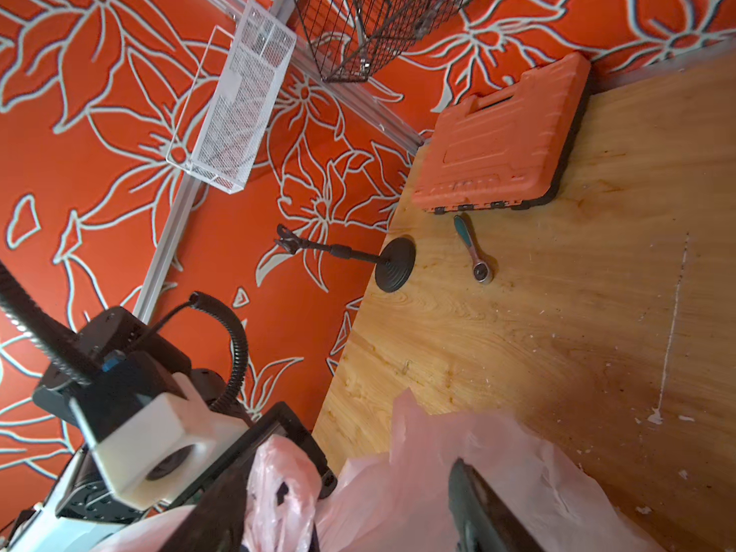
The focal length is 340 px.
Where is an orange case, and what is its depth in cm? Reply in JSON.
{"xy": [502, 139], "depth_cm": 50.9}
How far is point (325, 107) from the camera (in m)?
0.750
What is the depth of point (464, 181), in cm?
54.8
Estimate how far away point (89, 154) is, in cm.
57.2
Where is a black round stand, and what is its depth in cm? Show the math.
Location: (392, 272)
Opposite edges: (385, 291), (405, 238)
Apparent size = √((405 − 385)² + (291 − 238)²) = 57 px
Physical size ≈ 11.4 cm
Distance = focal length × physical size / apparent size = 340 × 11.4 / 57 = 68.0 cm
